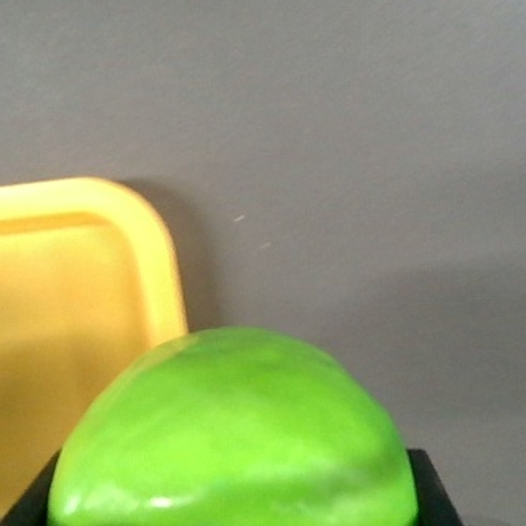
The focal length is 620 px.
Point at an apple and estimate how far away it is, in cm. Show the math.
Position in the image: (235, 490)
Edge pixels: (51, 485), (414, 485)
Apparent size = 414 - 51 = 363 px
Real size ~ 7.7 cm
Distance from the camera = focal length * real size / apparent size = 620 * 7.7 / 363 = 13.2 cm
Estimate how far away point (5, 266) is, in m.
0.285
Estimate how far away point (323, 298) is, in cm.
29.3
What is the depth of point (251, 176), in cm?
27.9
